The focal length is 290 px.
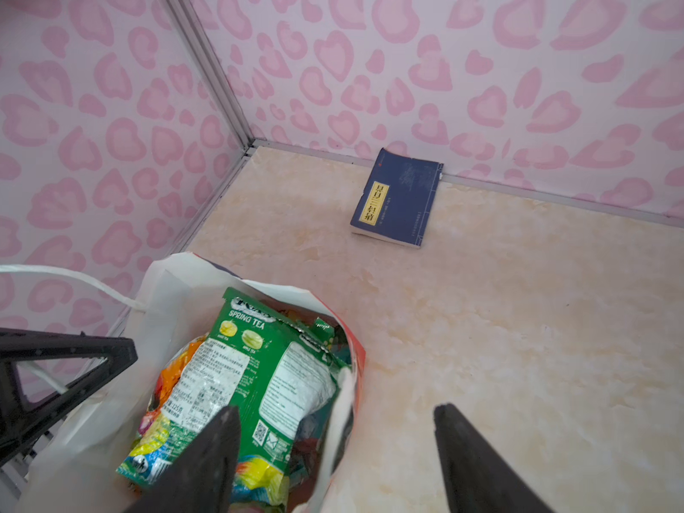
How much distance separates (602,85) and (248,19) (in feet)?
1.807

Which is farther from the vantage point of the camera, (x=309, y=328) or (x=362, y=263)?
(x=362, y=263)

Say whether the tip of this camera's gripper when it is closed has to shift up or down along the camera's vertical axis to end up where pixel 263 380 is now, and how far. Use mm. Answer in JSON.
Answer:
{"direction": "down", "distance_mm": 39}

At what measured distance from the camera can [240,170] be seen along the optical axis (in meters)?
0.710

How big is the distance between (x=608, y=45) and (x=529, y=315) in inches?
12.71

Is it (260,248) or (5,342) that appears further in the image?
(260,248)

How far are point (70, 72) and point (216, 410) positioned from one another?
53.6 centimetres

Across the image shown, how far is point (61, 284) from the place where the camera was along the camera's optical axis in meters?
0.486

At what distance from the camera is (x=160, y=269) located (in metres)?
0.233

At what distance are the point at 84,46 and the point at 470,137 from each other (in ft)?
2.086

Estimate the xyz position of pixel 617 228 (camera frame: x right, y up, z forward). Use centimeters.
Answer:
(42.8, 4.2, 45.8)

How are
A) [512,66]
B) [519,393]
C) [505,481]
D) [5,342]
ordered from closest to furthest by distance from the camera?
[505,481], [5,342], [519,393], [512,66]

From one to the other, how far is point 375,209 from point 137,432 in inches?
17.21

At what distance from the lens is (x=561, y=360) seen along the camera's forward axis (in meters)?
0.385

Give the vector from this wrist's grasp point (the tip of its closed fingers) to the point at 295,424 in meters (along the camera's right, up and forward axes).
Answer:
(-0.030, -0.061, 0.109)

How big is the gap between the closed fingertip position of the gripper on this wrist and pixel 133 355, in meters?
0.172

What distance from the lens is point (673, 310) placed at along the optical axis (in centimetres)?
39.1

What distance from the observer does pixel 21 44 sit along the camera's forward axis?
0.377 meters

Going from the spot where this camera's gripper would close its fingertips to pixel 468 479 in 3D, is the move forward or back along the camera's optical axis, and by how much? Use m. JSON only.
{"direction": "back", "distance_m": 0.024}

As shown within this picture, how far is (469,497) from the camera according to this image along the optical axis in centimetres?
7.2

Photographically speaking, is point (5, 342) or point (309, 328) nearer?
point (5, 342)

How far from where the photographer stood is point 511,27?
37.2 centimetres

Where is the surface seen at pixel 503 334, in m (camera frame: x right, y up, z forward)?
(0.227, -0.103, 0.410)

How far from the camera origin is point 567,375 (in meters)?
0.375

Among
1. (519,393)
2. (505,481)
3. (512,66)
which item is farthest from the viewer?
(512,66)

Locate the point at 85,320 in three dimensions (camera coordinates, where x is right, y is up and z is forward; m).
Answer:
(-0.492, -0.114, 0.534)

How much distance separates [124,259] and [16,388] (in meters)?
0.485
